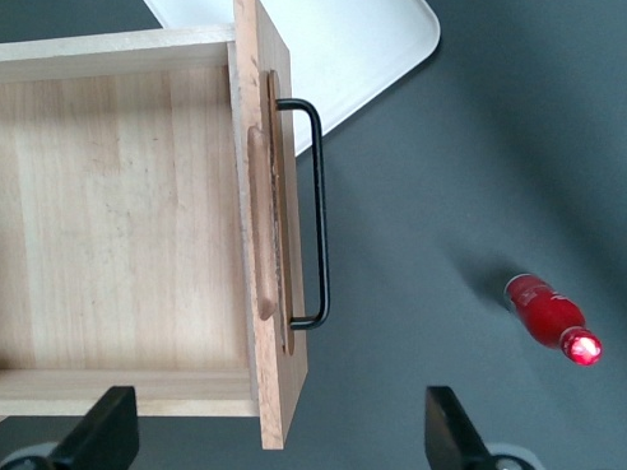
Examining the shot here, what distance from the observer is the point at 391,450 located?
64.4 cm

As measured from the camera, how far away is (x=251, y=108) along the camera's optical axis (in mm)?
314

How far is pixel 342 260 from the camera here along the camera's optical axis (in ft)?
2.043

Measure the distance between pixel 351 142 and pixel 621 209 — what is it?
0.323m

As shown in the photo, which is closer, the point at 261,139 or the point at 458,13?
the point at 261,139

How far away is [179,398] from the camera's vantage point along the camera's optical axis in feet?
1.248

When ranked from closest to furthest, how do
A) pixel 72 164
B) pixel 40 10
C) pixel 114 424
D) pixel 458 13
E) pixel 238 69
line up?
pixel 114 424 < pixel 238 69 < pixel 72 164 < pixel 458 13 < pixel 40 10

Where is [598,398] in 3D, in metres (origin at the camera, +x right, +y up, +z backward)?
(0.345, -0.198, -0.598)

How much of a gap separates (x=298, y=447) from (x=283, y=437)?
0.356 meters

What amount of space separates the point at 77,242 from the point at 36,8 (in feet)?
1.313

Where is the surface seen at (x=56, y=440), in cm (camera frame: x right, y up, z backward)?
(-37.9, -30.3, -71.8)

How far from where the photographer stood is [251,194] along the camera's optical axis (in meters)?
0.328

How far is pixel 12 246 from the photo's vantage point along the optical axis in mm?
445

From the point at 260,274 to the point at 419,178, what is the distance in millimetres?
323

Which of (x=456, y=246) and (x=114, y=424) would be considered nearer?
(x=114, y=424)

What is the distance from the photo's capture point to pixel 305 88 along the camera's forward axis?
60.2cm

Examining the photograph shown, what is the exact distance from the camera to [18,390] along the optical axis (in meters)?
0.408

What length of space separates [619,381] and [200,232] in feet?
1.723

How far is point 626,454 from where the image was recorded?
601 millimetres

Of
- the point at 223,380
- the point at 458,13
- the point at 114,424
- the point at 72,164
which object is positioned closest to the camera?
the point at 114,424

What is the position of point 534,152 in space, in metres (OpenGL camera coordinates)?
(0.258, 0.097, -0.574)

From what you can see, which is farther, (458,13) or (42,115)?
(458,13)

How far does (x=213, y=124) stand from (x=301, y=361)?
22.0cm
